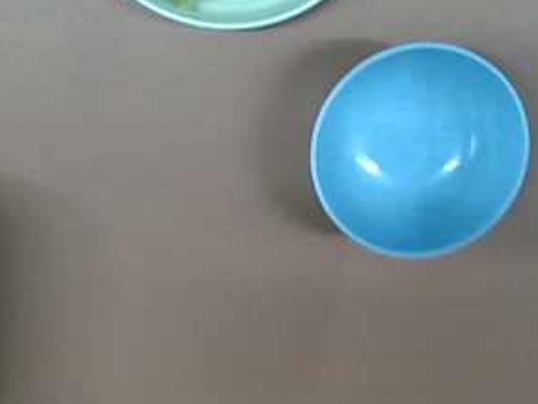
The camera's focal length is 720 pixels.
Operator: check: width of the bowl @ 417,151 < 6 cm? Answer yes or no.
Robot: No.
